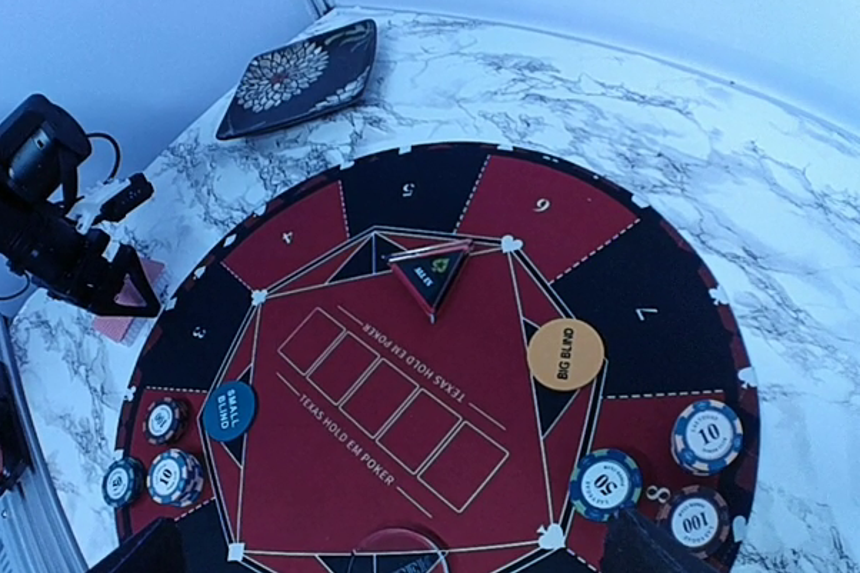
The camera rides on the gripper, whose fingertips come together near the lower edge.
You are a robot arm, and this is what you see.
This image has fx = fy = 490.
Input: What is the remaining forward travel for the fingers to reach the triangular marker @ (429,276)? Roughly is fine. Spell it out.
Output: Twenty-six centimetres.
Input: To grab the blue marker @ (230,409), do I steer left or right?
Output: Left.
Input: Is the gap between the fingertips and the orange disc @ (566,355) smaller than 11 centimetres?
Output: No.
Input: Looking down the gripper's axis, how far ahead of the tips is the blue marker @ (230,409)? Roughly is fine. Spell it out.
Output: Twenty-two centimetres.
